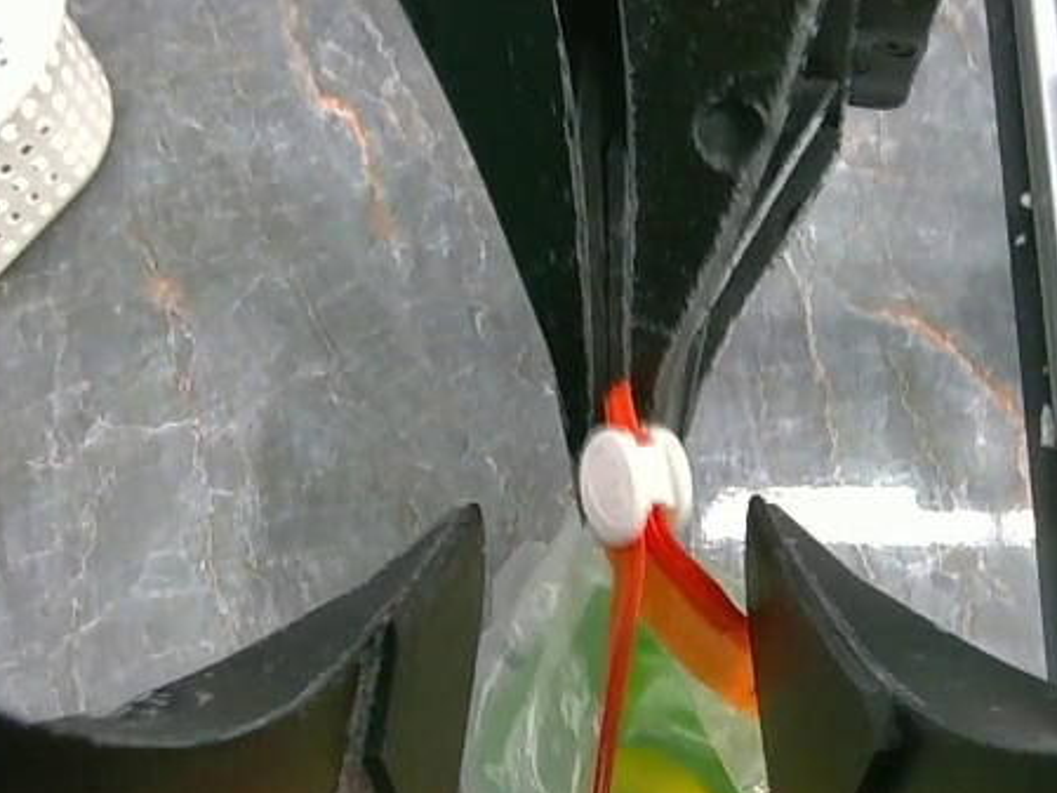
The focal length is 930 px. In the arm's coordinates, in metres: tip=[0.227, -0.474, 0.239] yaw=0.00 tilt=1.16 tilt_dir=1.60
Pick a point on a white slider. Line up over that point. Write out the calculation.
White slider: at (627, 478)
Where the gripper would land: (613, 528)
Gap right in the picture ≈ 0.004 m
Gap up in the picture ≈ 0.002 m
Picture right, in the arm's axes = (cos(yaw), sin(yaw)) = (cos(0.00), sin(0.00)) = (1.000, 0.000)
Picture up, in the arm's axes = (-sin(yaw), cos(yaw)) = (0.000, 1.000)
Move = gap right * picture right + gap up * picture up = 0.004 * (1.000, 0.000) + 0.002 * (0.000, 1.000) = (0.004, 0.002) m
Goal = tip + move = (0.227, -0.474) + (0.004, 0.002) = (0.231, -0.472) m
Distance to move = sqrt(0.004^2 + 0.002^2) = 0.004 m
Lined up before the move (within 0.02 m)? 0.004 < 0.02, so yes
